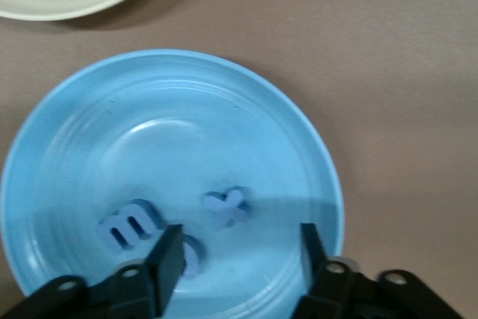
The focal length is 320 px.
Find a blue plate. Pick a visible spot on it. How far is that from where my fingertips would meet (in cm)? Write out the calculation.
Where the fingertips would meet: at (240, 238), depth ≈ 16.4 cm
Blue plate: at (70, 137), depth ≈ 19.2 cm
Ahead = object depth − fingertip depth = 19.2 − 16.4 = 2.8 cm
Right of the fingertips ≈ -10.5 cm
Down from the fingertips ≈ -5.0 cm
Total distance = √(ahead² + right² + down²) = √(2.8² + (-10.5)² + (-5.0)²) = 12.0 cm
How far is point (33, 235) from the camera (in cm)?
19.4
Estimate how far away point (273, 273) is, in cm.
20.3
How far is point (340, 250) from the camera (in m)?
0.18
